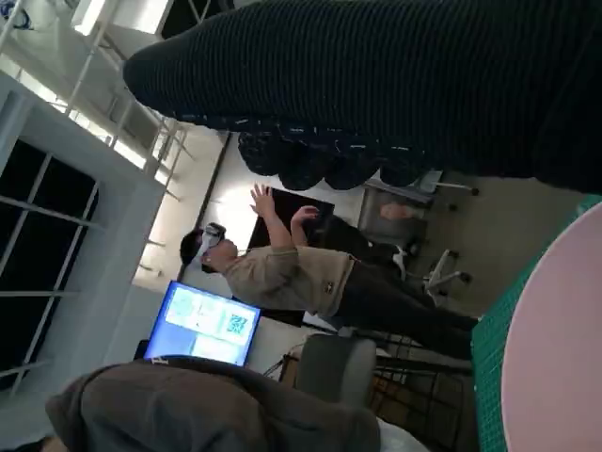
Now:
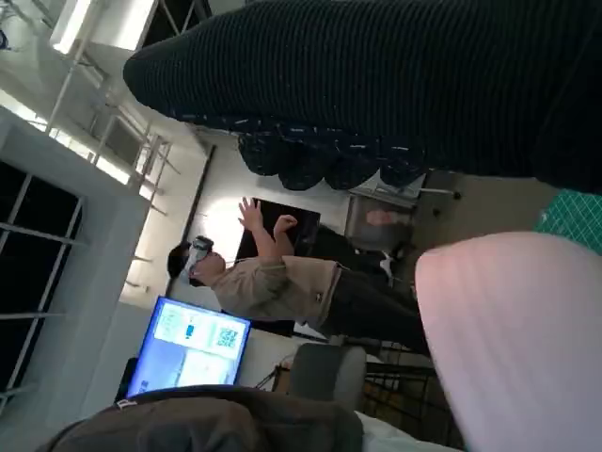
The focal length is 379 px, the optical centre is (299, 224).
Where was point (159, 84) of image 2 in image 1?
on the gripper
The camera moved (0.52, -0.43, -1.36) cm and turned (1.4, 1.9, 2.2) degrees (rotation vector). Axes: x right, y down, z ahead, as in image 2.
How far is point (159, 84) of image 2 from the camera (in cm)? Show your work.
Match in image 1: it moves with the camera, so can't triangulate
Depth ≈ 8.7 cm
